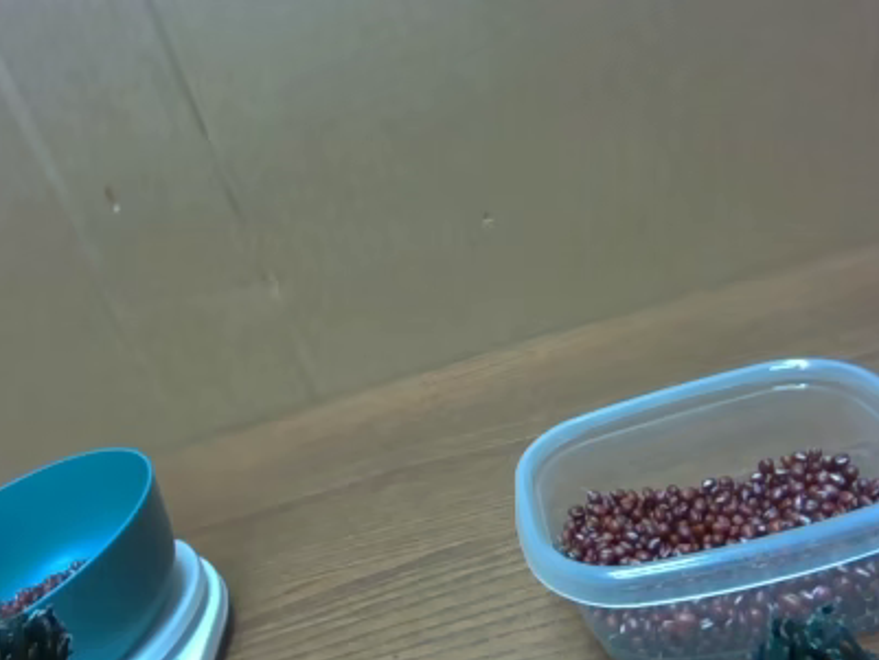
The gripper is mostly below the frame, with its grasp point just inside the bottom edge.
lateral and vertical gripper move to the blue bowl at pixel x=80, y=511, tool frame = Left by 20.8 cm; down by 17.9 cm
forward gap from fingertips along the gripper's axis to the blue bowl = 29.6 cm
